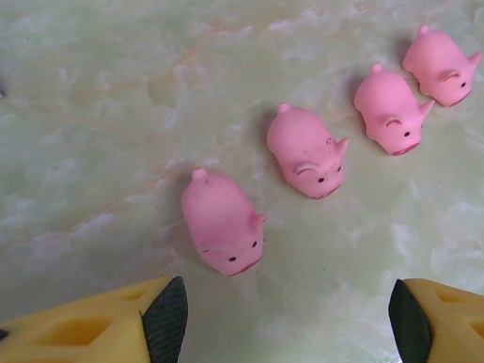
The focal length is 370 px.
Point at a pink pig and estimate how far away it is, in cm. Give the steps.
Pixel: (443, 71)
Edges: (408, 49), (472, 84)
Size in the image = √((472 − 408)² + (84 − 49)²) = 73 px
Physical size ≈ 4.2 cm
Depth = focal length × physical size ÷ size in the image = 370 × 4.2 ÷ 73 = 21.3 cm
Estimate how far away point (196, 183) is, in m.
0.162
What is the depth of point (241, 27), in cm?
22.3
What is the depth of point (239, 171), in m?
0.192
